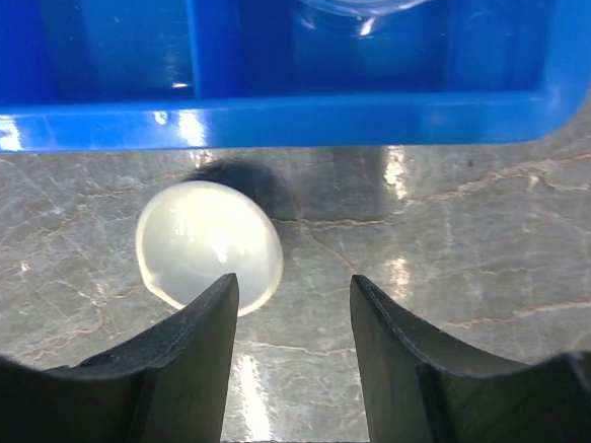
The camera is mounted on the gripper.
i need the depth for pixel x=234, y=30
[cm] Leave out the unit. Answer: 14.7
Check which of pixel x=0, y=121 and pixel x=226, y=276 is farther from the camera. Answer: pixel x=226, y=276
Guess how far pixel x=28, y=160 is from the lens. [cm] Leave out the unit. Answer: 18.9
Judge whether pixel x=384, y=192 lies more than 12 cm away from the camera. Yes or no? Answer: Yes
